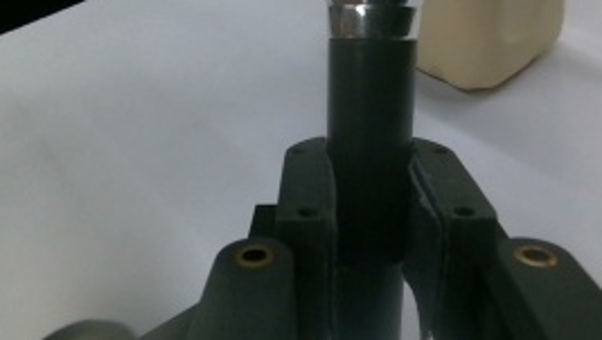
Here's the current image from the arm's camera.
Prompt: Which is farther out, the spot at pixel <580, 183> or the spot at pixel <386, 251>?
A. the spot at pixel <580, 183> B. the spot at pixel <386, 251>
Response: A

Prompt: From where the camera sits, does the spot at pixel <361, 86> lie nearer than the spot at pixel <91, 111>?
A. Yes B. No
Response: A

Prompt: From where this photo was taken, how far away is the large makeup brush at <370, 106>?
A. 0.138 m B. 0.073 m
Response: B

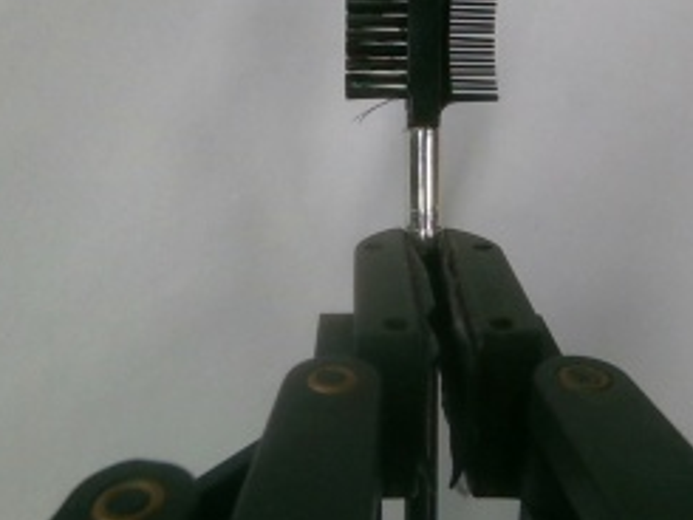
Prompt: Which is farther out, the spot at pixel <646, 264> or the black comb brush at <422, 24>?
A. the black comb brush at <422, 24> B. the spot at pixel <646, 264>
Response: B

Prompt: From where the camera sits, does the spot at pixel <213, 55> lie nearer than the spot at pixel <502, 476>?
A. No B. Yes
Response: A

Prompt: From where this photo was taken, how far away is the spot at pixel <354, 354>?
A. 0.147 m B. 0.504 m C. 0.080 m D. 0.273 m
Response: C

